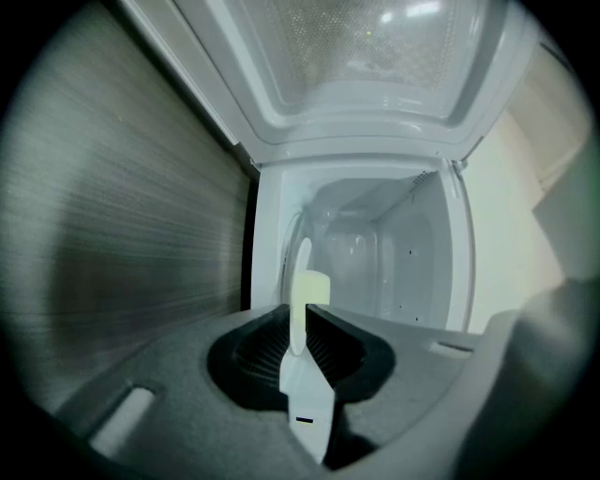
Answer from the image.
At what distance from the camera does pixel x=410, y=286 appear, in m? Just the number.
0.214
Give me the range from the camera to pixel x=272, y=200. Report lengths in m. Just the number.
0.146
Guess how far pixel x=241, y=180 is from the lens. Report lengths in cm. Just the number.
14.8
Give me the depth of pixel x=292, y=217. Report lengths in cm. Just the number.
17.6
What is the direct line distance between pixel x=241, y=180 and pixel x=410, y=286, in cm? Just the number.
31.6
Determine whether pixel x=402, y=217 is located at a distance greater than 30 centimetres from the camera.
No.
